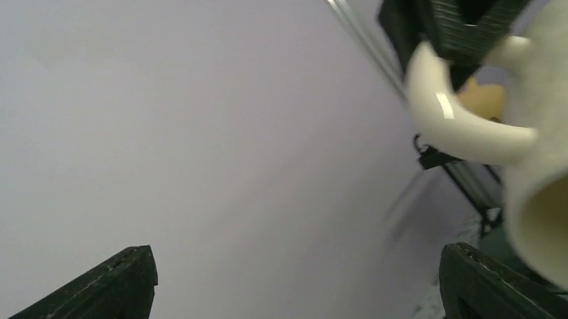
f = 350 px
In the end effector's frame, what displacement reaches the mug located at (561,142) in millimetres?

right by 77 millimetres, then up by 28 millimetres, then forward by 20 millimetres

